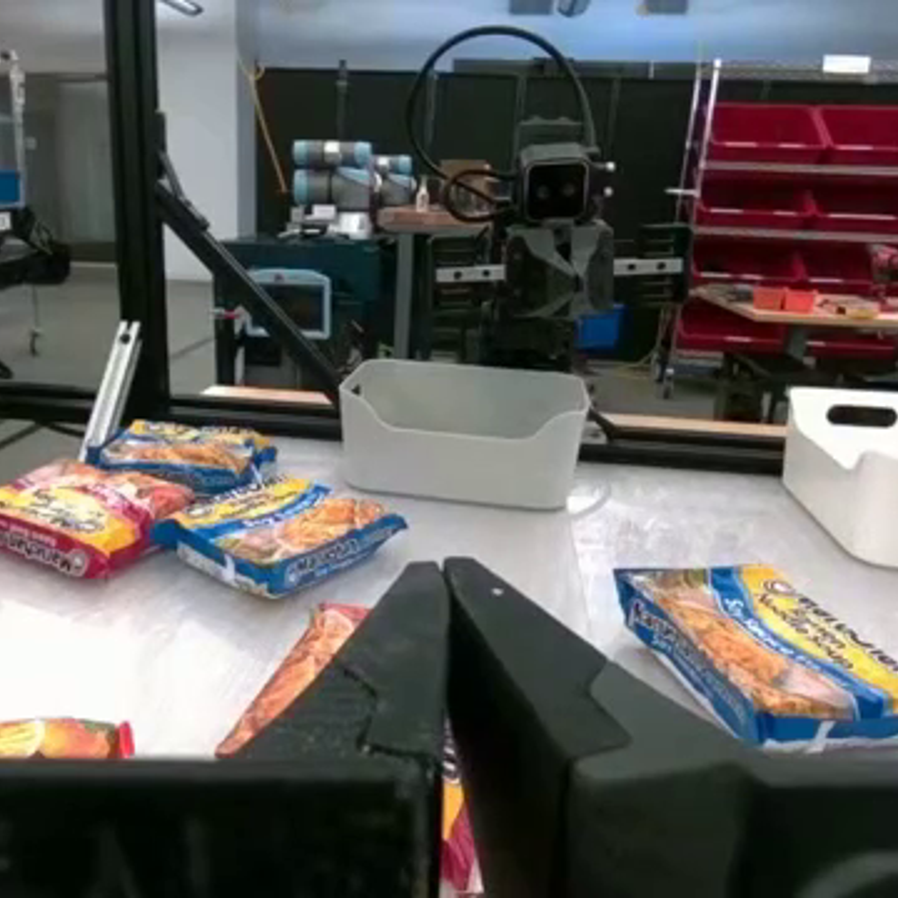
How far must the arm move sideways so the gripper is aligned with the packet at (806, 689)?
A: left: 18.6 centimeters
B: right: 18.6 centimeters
B
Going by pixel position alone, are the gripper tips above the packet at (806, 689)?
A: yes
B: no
A
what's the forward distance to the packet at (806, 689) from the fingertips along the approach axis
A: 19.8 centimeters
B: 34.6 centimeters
A
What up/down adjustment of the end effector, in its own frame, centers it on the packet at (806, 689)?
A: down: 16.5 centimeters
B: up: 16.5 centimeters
A
